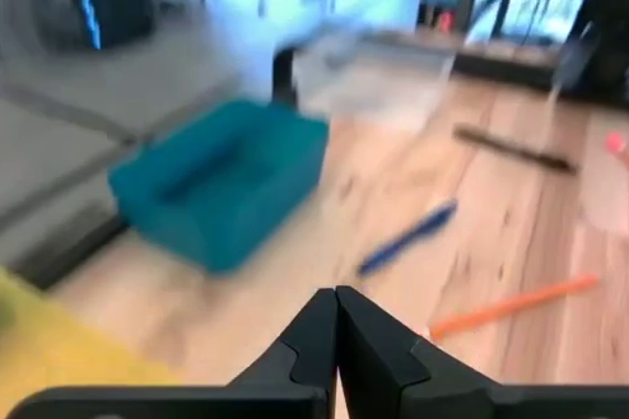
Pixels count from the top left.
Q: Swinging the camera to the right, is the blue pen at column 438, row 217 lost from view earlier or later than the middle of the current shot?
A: later
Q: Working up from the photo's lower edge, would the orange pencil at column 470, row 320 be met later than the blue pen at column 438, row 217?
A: no
